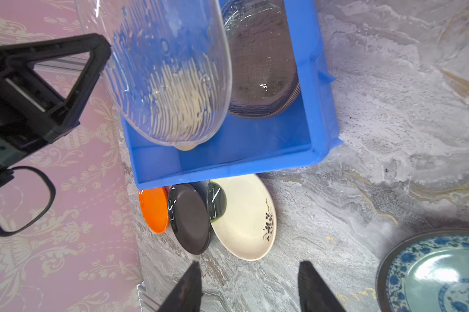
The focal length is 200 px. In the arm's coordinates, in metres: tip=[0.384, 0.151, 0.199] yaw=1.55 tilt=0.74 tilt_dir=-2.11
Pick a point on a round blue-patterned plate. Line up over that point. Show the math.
Round blue-patterned plate: at (457, 279)
Where the gripper would land: (348, 188)
Gap right in the image ≈ 0.097 m
Gap up in the image ≈ -0.065 m
Image right, in the arm's axes = (cos(yaw), sin(yaw)) = (cos(1.55), sin(1.55)) = (0.021, 1.000)
Image up, in the arm's axes = (-sin(yaw), cos(yaw)) = (-1.000, 0.021)
Move = gap right · image right + gap up · image up = 0.097 · (0.021, 1.000) + (-0.065) · (-1.000, 0.021) = (0.067, 0.096) m
New position = tip + move = (0.384, 0.151) + (0.067, 0.096) = (0.451, 0.247) m
Length of the move = √(0.067² + 0.096²) = 0.117 m
Lined up before the move (within 0.02 m)? 0.117 ≥ 0.02, so no
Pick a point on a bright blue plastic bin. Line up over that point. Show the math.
Bright blue plastic bin: at (290, 140)
Where the gripper would land: (348, 188)
Gap right in the image ≈ -0.073 m
Gap up in the image ≈ 0.051 m
Image right, in the arm's axes = (cos(yaw), sin(yaw)) = (cos(1.55), sin(1.55)) = (0.021, 1.000)
Image up, in the arm's axes = (-sin(yaw), cos(yaw)) = (-1.000, 0.021)
Move = gap right · image right + gap up · image up = -0.073 · (0.021, 1.000) + 0.051 · (-1.000, 0.021) = (-0.053, -0.072) m
New position = tip + move = (0.384, 0.151) + (-0.053, -0.072) = (0.331, 0.079) m
Length of the move = √((-0.053)² + (-0.072)²) = 0.089 m
Lined up before the move (within 0.02 m)? 0.089 ≥ 0.02, so no
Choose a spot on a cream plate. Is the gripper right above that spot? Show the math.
Cream plate: at (244, 229)
Where the gripper would land: (348, 188)
Gap right in the image ≈ -0.161 m
Gap up in the image ≈ -0.095 m
Image right, in the arm's axes = (cos(yaw), sin(yaw)) = (cos(1.55), sin(1.55)) = (0.021, 1.000)
Image up, in the arm's axes = (-sin(yaw), cos(yaw)) = (-1.000, 0.021)
Move = gap right · image right + gap up · image up = -0.161 · (0.021, 1.000) + (-0.095) · (-1.000, 0.021) = (0.092, -0.163) m
New position = tip + move = (0.384, 0.151) + (0.092, -0.163) = (0.476, -0.012) m
Length of the move = √(0.092² + (-0.163)²) = 0.187 m
Lined up (within 0.02 m)? 0.187 ≥ 0.02, so no
